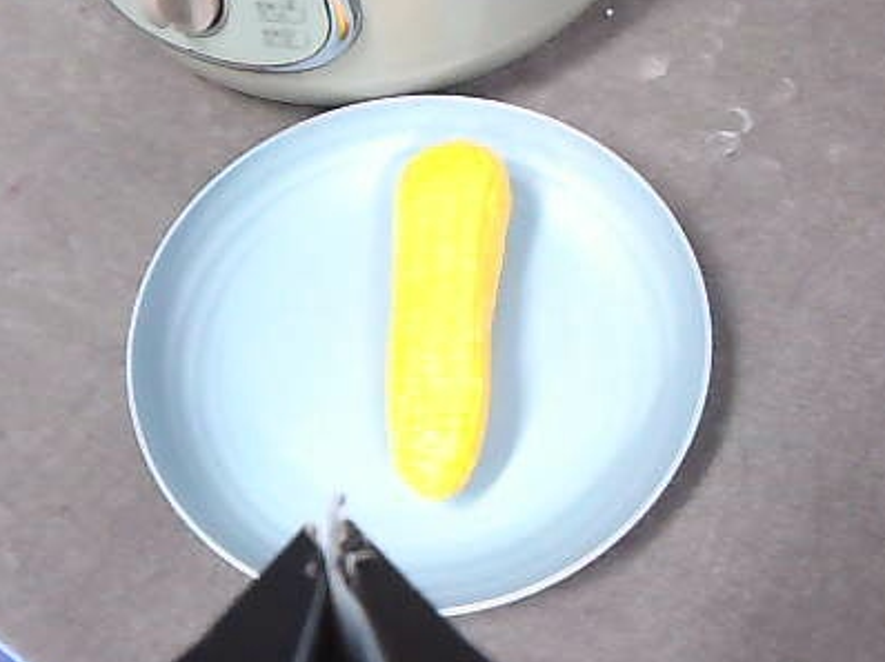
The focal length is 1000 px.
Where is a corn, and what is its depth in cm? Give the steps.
Pixel: (454, 187)
Opposite edges: (392, 313), (492, 324)
Span in pixels = sqrt((492 - 392)**2 + (324 - 313)**2) = 101 px
True span ~ 3.3 cm
Distance = focal length * true span / span in pixels = 1000 * 3.3 / 101 = 32.7 cm
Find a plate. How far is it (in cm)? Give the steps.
Pixel: (256, 343)
Opposite edges: (140, 290), (703, 404)
Span in pixels = sqrt((703 - 140)**2 + (404 - 290)**2) = 574 px
True span ~ 19.8 cm
Distance = focal length * true span / span in pixels = 1000 * 19.8 / 574 = 34.5 cm
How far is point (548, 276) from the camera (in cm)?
36.2
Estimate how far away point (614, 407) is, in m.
0.337
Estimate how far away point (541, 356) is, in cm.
35.0
